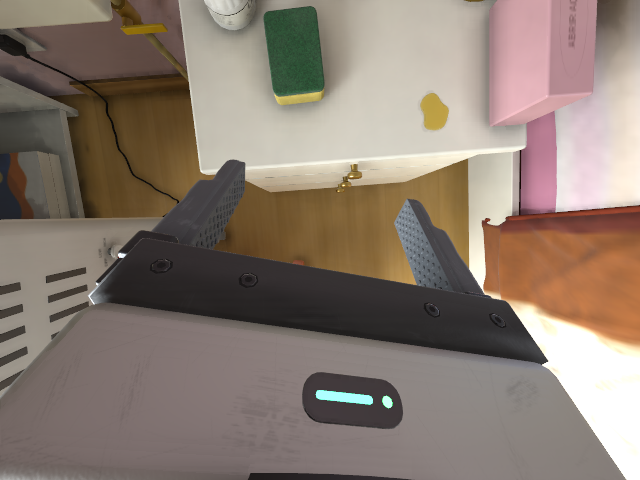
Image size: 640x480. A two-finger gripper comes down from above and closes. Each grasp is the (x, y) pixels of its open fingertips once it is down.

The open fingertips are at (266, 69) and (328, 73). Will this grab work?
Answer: Yes

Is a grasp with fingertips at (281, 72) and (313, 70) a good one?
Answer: No

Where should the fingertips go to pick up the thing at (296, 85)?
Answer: [[263, 67], [328, 59]]

